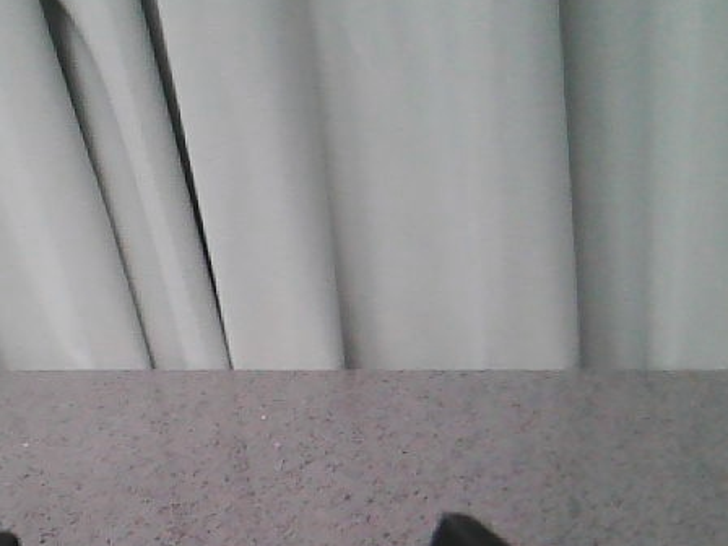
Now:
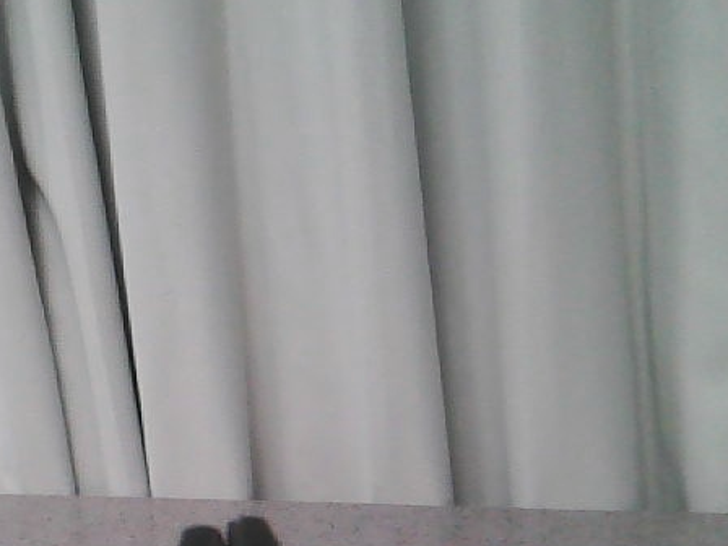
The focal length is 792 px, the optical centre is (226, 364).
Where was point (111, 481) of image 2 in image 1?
[187, 353]
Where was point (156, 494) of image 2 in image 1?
[238, 366]
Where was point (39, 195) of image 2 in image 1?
[70, 24]
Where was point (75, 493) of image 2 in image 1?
[151, 366]
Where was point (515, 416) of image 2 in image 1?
[666, 267]
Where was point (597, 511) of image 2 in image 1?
out of view
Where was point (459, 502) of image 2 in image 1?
[587, 365]
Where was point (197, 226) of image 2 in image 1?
[264, 54]
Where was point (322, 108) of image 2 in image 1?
out of view
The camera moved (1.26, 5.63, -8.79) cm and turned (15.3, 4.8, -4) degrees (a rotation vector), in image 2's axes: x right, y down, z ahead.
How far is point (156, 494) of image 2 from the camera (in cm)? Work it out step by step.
In image 1: (238, 366)
Lens distortion: small
Corrected for the turn = (238, 366) rotated by (-15.3, -4.8, 4) degrees = (163, 582)
Parallax in y = 582 - 494 = 88 px
Pixels from centre = 582 - 364 = 218 px
Depth = (focal length · move down - pixels from centre · move ahead) / parallax = (792 · 5.63 - 218 · (-8.79)) / 88 = (4458.96 - (-1916.22)) / 88 = 6375.18 / 88 = 72.4 cm
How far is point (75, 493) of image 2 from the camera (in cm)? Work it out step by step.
In image 1: (151, 366)
Lens distortion: small
Corrected for the turn = (151, 366) rotated by (-15.3, -4.8, 4) degrees = (71, 576)
Parallax in y = 576 - 493 = 83 px
Pixels from centre = 576 - 364 = 212 px
Depth = (focal length · move down - pixels from centre · move ahead) / parallax = (792 · 5.63 - 212 · (-8.79)) / 83 = (4458.96 - (-1863.48)) / 83 = 6322.44 / 83 = 76.2 cm
